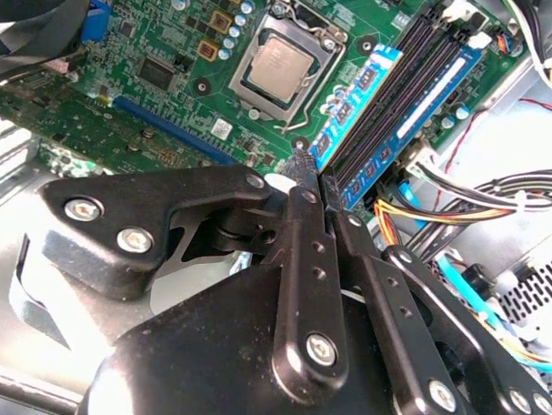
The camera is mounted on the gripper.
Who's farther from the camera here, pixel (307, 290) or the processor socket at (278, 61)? processor socket at (278, 61)
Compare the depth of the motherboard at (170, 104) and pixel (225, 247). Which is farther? motherboard at (170, 104)
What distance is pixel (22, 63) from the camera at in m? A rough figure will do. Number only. 0.15
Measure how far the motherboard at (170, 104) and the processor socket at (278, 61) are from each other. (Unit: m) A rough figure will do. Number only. 0.08
